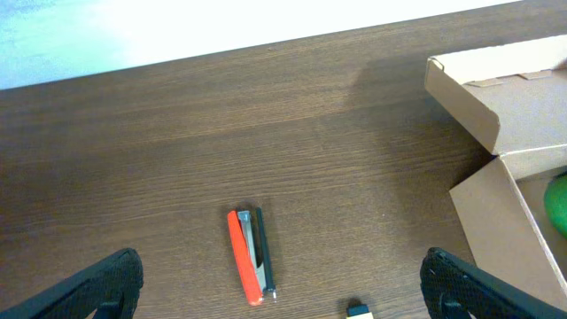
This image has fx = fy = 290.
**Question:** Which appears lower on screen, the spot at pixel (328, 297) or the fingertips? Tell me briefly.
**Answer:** The spot at pixel (328, 297) is lower in the photo.

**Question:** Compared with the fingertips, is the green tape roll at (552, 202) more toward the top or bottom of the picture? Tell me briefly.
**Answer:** The green tape roll at (552, 202) is closer to the top edge than the fingertips.

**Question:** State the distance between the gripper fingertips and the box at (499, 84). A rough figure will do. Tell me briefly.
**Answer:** Estimated at 15in.

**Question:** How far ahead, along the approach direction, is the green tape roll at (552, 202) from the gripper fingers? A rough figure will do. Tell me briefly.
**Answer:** 8in along the approach axis.

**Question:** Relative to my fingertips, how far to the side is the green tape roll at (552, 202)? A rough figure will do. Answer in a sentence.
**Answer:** It's 12in right.

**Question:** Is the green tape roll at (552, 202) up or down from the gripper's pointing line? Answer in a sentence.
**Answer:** It's down.

